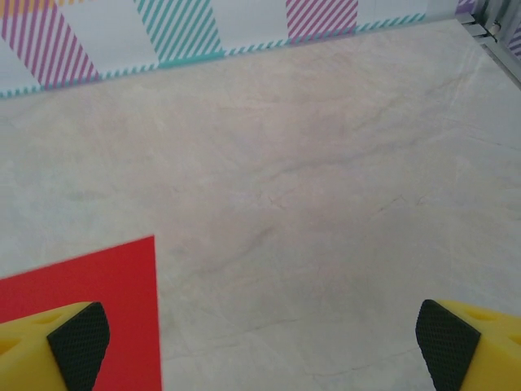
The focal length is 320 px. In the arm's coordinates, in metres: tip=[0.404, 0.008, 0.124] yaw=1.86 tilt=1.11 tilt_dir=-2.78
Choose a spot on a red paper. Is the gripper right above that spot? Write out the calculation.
Red paper: pixel (116, 276)
Spot straight below the gripper: (289, 377)
Gap right in the image ≈ -0.126 m
Gap up in the image ≈ 0.069 m
Image right, in the arm's axes = (cos(yaw), sin(yaw)) = (cos(1.86), sin(1.86)) = (-0.285, 0.958)
Image up, in the arm's axes = (-sin(yaw), cos(yaw)) = (-0.958, -0.285)
Move = gap right × image right + gap up × image up = -0.126 × (-0.285, 0.958) + 0.069 × (-0.958, -0.285) = (-0.030, -0.140) m
New position = tip + move = (0.404, 0.008) + (-0.030, -0.140) = (0.374, -0.132) m
Length of the move = √((-0.030)² + (-0.140)²) = 0.143 m
Lined up (within 0.02 m)? 0.143 ≥ 0.02, so no
